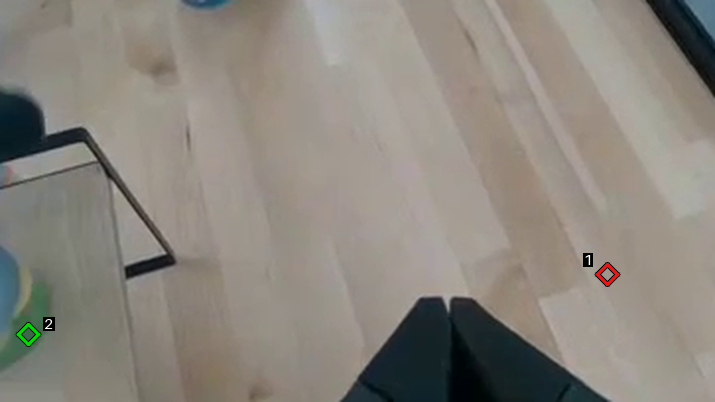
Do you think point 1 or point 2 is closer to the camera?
Point 2.

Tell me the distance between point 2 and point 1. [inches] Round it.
16 inches.

